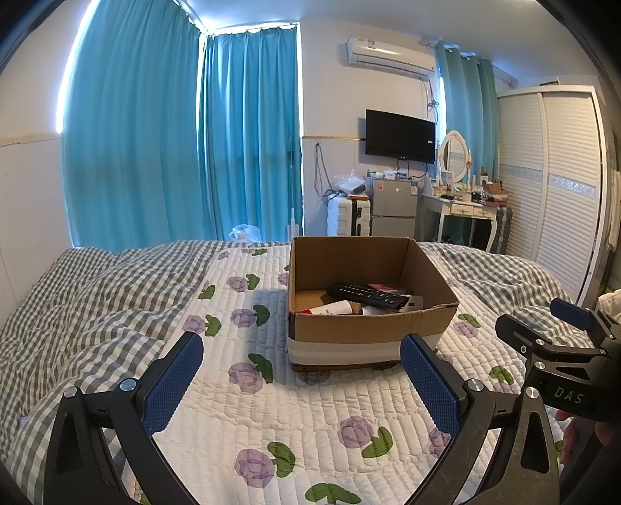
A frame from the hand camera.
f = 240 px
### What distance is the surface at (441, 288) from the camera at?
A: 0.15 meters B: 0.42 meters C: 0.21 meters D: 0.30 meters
D

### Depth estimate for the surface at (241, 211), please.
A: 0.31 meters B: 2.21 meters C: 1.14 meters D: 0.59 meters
B

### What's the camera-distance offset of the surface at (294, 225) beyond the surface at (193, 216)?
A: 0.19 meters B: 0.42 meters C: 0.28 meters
B

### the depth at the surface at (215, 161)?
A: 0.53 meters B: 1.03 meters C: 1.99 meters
C

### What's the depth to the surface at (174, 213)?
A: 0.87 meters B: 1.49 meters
B

